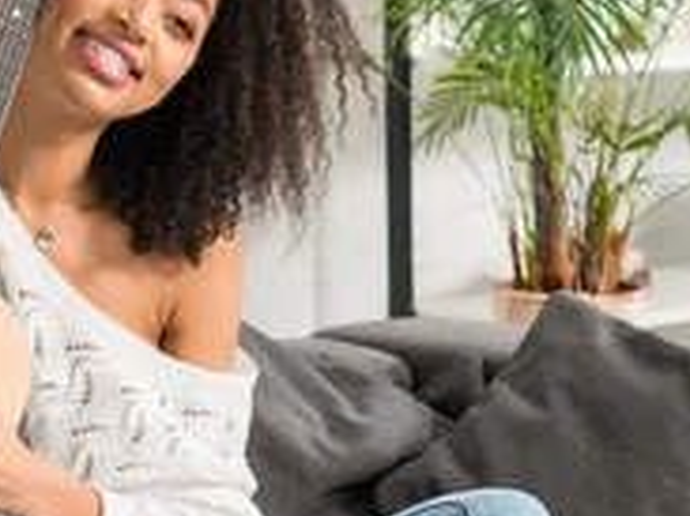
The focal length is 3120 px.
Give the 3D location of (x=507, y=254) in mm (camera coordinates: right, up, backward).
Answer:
(218, 5, -4191)

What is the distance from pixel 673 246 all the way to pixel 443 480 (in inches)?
60.4

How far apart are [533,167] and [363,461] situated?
893 mm

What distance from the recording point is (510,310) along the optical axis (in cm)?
382

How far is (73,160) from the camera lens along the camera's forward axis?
249 cm

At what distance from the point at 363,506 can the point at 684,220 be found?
5.09 feet

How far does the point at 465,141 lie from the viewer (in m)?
4.12

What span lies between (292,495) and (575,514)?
27cm

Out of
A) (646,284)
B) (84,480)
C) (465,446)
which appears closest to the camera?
(84,480)

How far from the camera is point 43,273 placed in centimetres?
243

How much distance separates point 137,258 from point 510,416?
2.08 feet

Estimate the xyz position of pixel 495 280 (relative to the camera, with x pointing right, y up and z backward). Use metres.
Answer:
(0.20, -0.03, -4.04)

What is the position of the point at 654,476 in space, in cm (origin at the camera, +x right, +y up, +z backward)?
(30, -21, -300)

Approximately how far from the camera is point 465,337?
3.33 m

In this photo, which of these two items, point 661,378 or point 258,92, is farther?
point 661,378

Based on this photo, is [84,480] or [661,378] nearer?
[84,480]

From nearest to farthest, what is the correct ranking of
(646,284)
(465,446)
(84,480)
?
(84,480) → (465,446) → (646,284)

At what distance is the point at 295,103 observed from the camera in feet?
8.63

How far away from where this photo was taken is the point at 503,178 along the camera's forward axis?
13.6 feet

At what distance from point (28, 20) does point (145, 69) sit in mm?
232

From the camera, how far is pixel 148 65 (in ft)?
8.09

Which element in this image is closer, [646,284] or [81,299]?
[81,299]

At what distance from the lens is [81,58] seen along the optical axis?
2432mm
